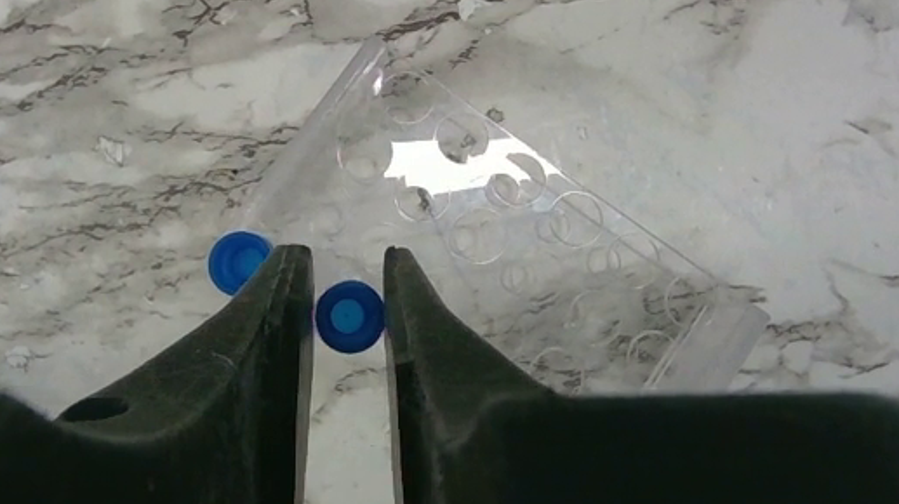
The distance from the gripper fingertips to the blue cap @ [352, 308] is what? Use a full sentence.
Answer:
Distance from the claw tips to the blue cap @ [352, 308] is estimated at 9 mm.
